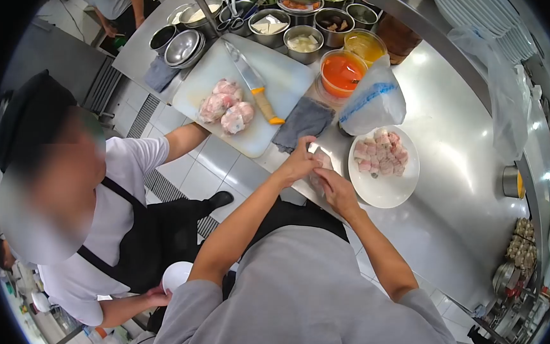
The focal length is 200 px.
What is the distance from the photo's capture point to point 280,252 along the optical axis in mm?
358

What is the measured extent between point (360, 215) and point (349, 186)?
0.080 m

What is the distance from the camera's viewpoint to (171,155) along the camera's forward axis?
573 mm

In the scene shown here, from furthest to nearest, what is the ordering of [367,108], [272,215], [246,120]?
[272,215], [246,120], [367,108]

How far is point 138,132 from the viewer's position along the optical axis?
152.8 cm

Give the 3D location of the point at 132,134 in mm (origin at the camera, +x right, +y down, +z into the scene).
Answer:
(-1421, -391, 1557)

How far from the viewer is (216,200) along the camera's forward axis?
137.7 centimetres

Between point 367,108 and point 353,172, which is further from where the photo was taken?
point 353,172

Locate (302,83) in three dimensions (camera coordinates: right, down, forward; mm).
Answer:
(82, -278, 566)

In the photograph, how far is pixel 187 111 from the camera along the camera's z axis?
1.862ft

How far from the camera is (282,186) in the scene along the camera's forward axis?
43.9 centimetres

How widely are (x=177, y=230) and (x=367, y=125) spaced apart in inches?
35.73

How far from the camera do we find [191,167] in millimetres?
1467

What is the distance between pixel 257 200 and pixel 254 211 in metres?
0.025

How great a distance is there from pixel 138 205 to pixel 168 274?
279 millimetres

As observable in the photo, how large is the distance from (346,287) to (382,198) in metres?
0.340

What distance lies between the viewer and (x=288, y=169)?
1.422ft

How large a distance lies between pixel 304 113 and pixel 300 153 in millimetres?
179

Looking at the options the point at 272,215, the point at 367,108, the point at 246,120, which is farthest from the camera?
the point at 272,215

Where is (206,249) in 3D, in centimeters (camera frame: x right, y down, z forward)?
(-13.5, 14.9, 34.6)

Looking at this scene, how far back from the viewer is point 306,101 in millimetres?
557

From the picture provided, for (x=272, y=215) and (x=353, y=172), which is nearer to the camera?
(x=353, y=172)
